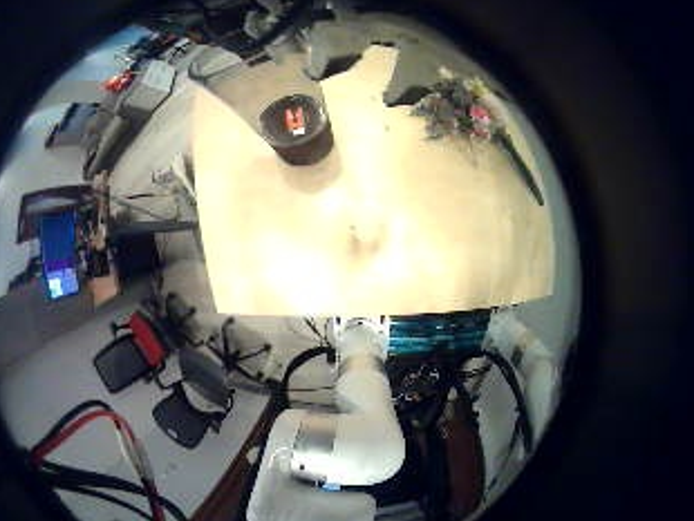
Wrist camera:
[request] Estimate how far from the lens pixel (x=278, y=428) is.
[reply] 12.5 centimeters.
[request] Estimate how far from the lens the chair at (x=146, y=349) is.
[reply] 58.7 centimeters.
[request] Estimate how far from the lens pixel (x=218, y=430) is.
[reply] 45.2 centimeters.
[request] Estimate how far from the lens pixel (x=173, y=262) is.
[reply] 106.4 centimeters.
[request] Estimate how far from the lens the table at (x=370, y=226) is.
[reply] 34.2 centimeters.
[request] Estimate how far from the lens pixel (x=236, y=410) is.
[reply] 84.9 centimeters.
